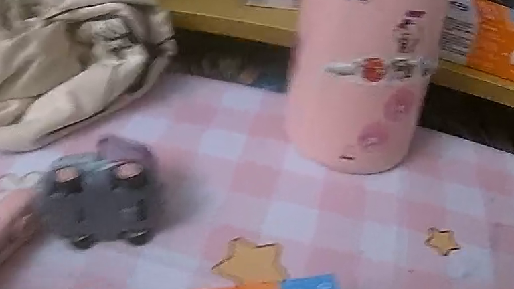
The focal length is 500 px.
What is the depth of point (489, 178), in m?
0.287
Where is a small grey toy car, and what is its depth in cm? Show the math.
Pixel: (92, 197)
Edge pixels: (40, 196), (159, 187)
Apparent size = √((159 - 40)² + (196 - 187)²) = 119 px
Physical size ≈ 5.7 cm
Depth = focal length · physical size / apparent size = 500 · 5.7 / 119 = 23.9 cm
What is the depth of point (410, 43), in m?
0.226
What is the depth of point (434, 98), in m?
0.345
